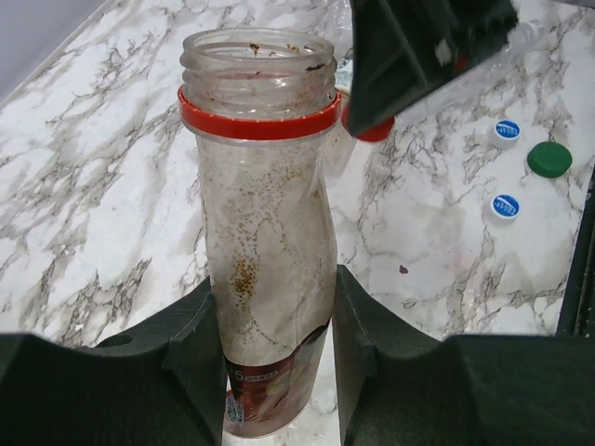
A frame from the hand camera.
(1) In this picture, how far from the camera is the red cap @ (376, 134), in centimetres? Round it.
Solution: I'd say 26 centimetres.
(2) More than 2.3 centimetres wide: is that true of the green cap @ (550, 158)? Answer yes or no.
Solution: Yes.
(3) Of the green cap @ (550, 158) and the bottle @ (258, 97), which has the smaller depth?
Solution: It looks like the bottle is nearer.
